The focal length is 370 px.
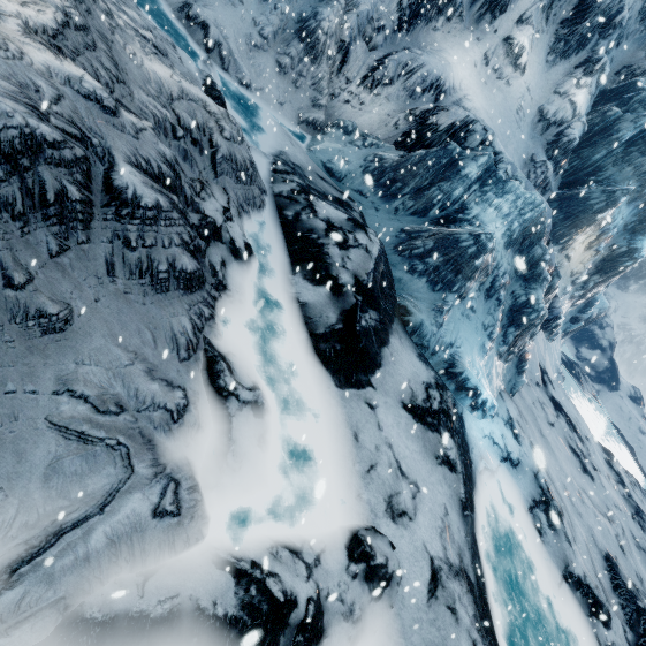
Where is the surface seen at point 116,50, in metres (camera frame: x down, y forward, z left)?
(-4.52, 6.46, 3.41)

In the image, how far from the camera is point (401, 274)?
12326mm

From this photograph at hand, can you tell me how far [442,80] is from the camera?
17.1 m

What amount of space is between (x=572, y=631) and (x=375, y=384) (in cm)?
919

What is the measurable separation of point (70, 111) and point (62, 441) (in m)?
3.76

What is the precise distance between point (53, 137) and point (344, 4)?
14.5 meters

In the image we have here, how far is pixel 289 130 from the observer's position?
45.6ft

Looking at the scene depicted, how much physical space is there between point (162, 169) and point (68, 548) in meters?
4.84

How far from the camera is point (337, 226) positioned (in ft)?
32.1

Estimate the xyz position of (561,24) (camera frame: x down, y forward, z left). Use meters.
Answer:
(-18.41, 23.10, -14.83)

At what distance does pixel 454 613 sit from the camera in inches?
234

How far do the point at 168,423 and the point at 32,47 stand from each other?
459cm

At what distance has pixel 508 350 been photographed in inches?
594

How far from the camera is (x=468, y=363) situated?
39.6 ft

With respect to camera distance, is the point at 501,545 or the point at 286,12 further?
the point at 286,12

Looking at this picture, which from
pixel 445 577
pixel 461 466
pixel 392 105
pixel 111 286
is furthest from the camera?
pixel 392 105

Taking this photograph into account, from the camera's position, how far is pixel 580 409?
108 feet

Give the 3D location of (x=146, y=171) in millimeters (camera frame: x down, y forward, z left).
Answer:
(-2089, 5286, 2424)

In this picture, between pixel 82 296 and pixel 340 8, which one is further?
pixel 340 8

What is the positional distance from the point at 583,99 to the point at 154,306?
3095 centimetres

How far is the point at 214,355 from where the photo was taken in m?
5.58

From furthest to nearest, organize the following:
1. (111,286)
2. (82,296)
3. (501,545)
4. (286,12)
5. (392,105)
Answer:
(392,105) > (286,12) > (501,545) > (111,286) > (82,296)
